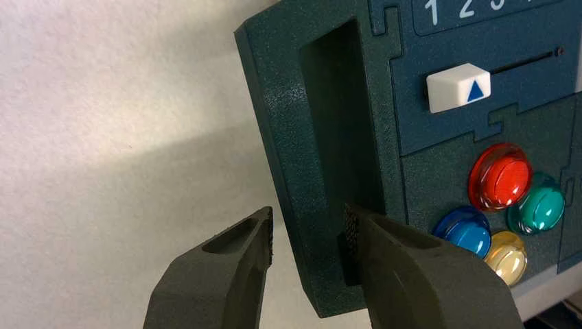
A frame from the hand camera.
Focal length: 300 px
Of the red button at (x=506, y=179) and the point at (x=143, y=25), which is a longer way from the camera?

The point at (x=143, y=25)

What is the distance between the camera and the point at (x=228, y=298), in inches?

~2.7in

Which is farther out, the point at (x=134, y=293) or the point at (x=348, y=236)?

The point at (x=134, y=293)

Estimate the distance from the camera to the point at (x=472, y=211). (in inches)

~5.2in

